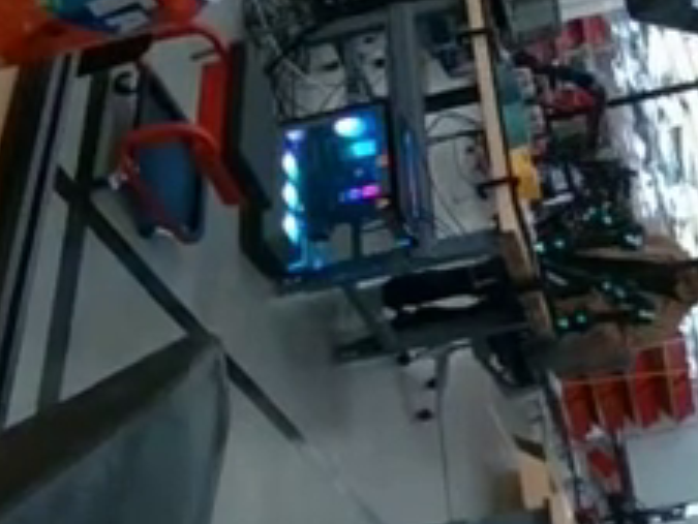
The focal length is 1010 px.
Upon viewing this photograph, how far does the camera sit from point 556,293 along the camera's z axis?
3.239 metres

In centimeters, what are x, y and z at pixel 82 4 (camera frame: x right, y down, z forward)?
(-11.6, -11.5, 45.9)

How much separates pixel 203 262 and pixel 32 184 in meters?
2.492

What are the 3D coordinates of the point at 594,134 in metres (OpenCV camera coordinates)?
(0.893, -0.463, 3.560)

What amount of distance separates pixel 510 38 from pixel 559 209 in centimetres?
62.8

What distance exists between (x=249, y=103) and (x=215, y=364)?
3.060 m

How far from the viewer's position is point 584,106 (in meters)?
3.576

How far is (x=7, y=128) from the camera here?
51.9 cm

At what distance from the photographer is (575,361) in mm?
3371

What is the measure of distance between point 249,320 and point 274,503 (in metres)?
0.556

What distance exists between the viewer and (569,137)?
3603 mm

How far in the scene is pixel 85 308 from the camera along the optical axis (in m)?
2.334

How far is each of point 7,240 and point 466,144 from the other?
313.7 cm

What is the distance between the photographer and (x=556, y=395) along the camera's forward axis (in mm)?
3429

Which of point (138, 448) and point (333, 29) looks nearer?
point (138, 448)

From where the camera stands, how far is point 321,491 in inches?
137.06

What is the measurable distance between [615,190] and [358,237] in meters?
0.891

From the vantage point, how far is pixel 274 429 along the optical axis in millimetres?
3215

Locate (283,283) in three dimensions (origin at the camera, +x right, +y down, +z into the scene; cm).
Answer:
(-19.9, 6.6, 335.3)
